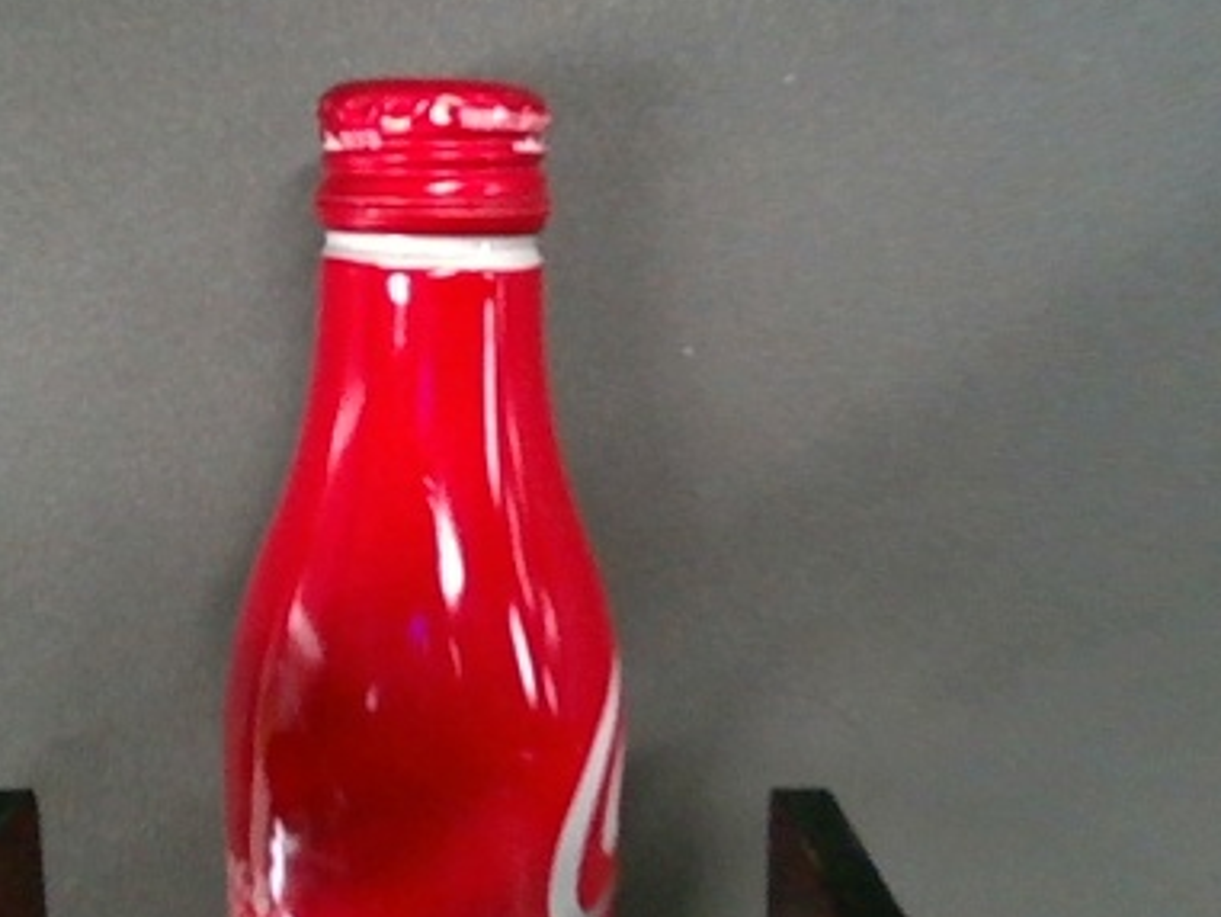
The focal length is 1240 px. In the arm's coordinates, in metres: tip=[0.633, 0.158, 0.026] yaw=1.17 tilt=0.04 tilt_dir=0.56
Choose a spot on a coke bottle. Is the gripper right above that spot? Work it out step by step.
Coke bottle: pixel (427, 713)
Spot straight below the gripper: (392, 814)
Error right in the picture ≈ 0.005 m
Error up in the picture ≈ 0.019 m
Picture right, in the arm's axes = (cos(yaw), sin(yaw)) = (cos(1.17), sin(1.17)) = (0.390, 0.921)
Picture up, in the arm's axes = (-sin(yaw), cos(yaw)) = (-0.921, 0.390)
Move = error right · picture right + error up · picture up = 0.005 · (0.390, 0.921) + 0.019 · (-0.921, 0.390) = (-0.016, 0.012) m
Goal = tip + move = (0.633, 0.158) + (-0.016, 0.012) = (0.617, 0.170) m
Distance to move = √((-0.016)² + 0.012²) = 0.02000 m
Lined up (within 0.02 m)? 0.02000 ≥ 0.02, so no
